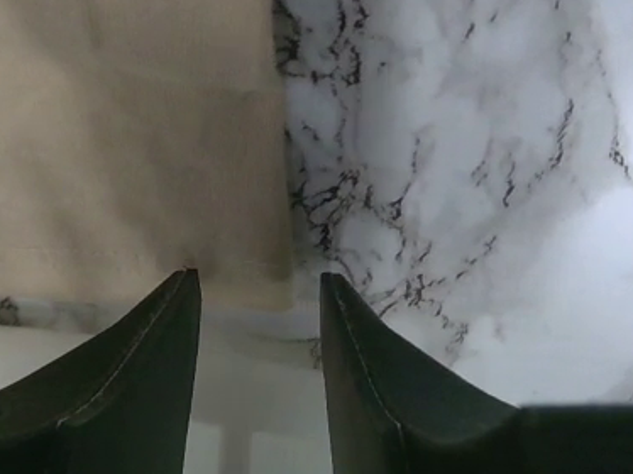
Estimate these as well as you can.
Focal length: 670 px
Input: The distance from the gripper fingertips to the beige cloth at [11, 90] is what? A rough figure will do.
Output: ~7cm
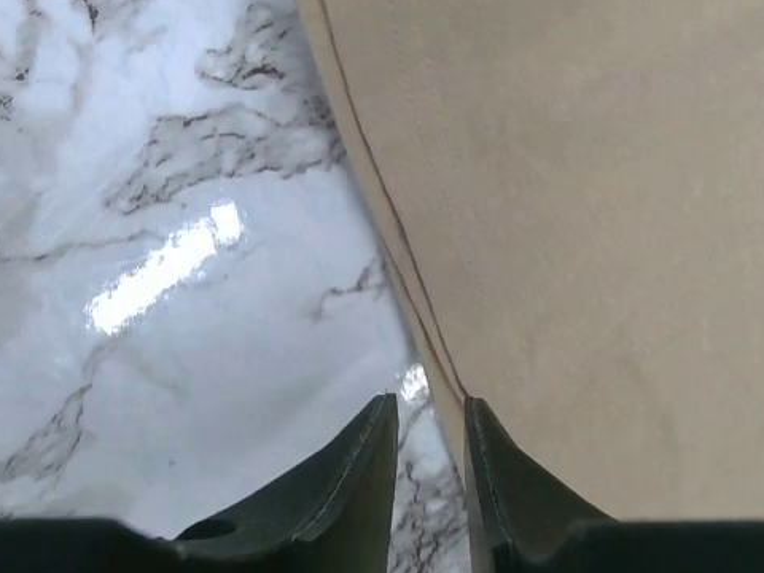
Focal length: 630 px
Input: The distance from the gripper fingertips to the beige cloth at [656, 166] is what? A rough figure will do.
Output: ~10cm
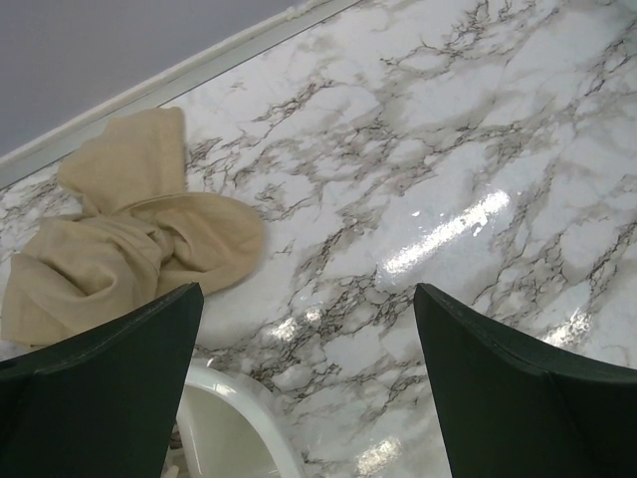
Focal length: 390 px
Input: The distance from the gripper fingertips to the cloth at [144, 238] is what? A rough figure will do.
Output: ~26cm
